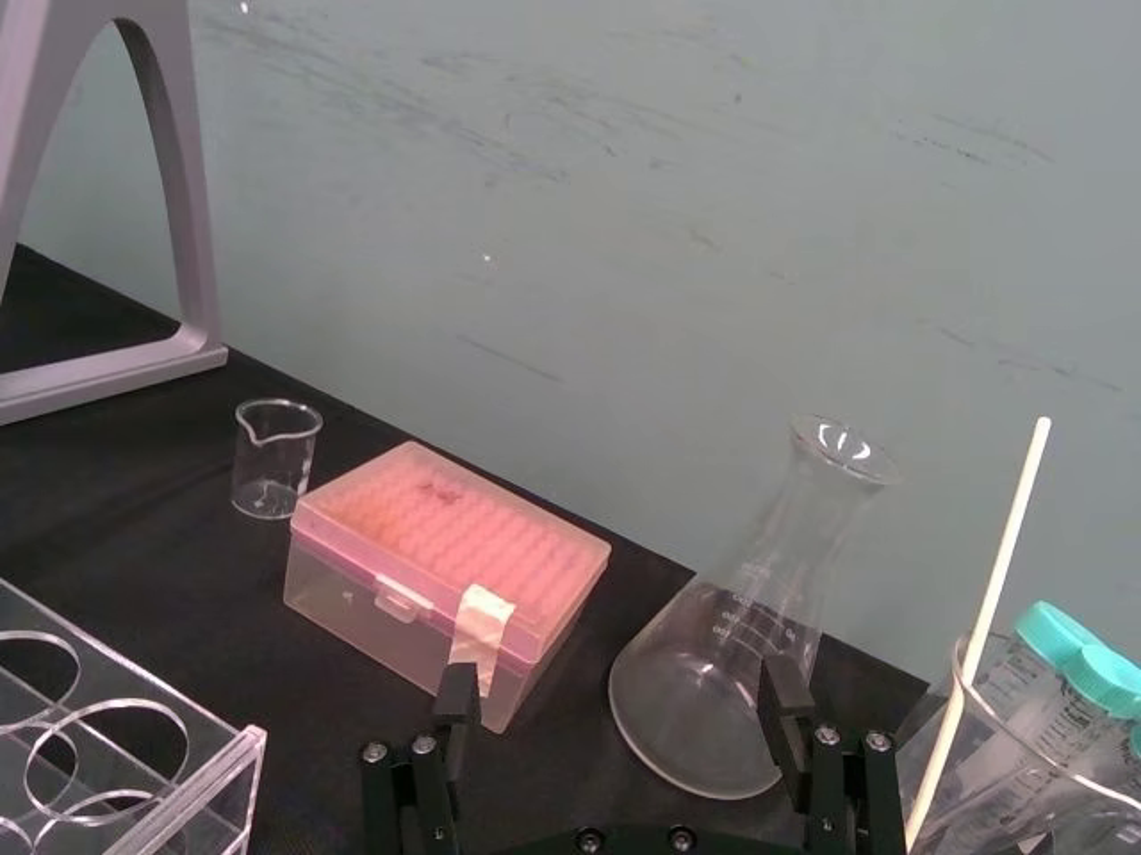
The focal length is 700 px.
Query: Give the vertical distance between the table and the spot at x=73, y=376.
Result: It's 0.016 m up.
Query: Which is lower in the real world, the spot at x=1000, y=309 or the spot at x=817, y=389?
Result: The spot at x=817, y=389 is lower.
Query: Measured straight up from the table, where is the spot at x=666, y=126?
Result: It's 0.223 m up.
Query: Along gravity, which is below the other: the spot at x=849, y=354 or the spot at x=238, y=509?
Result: It's the spot at x=238, y=509.
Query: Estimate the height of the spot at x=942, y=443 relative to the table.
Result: Its height is 0.065 m.
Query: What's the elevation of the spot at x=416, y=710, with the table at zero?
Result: Its height is 0.000 m.
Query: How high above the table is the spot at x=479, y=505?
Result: It's 0.051 m up.
